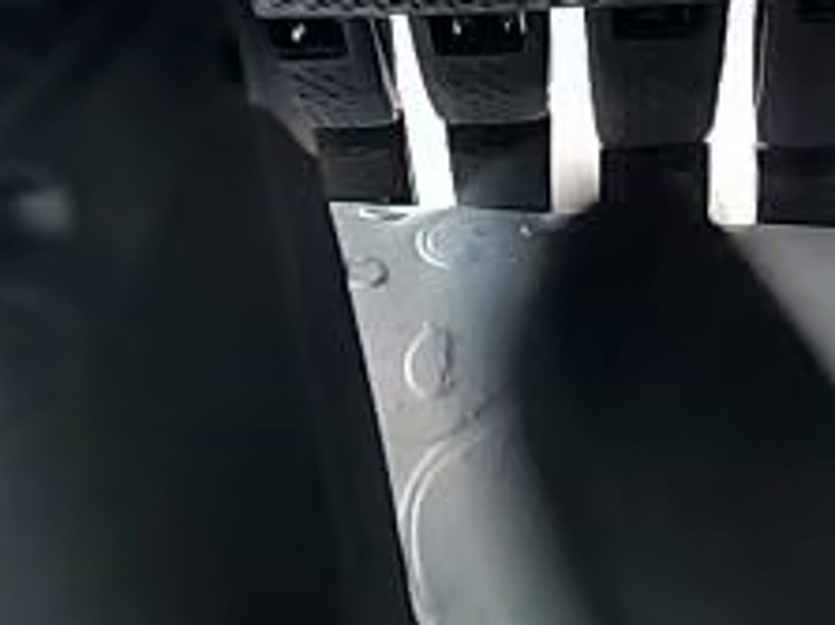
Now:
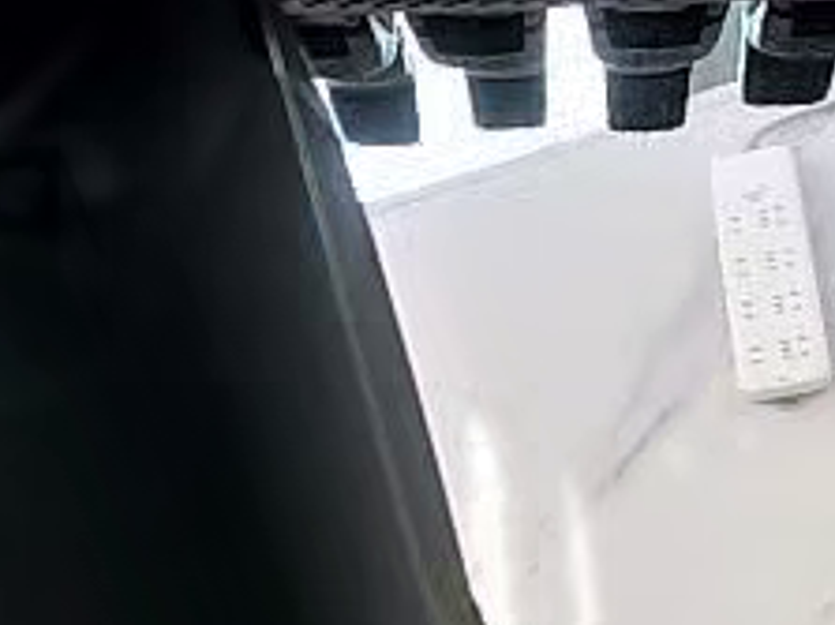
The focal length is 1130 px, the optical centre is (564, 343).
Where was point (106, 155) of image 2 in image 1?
on the gripper
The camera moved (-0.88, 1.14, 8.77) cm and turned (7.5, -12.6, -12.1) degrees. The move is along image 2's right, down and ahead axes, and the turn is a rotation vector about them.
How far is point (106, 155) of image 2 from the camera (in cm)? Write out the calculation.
Same point in image 1: it moves with the camera, so can't triangulate
Depth by eye ≈ 4.6 cm
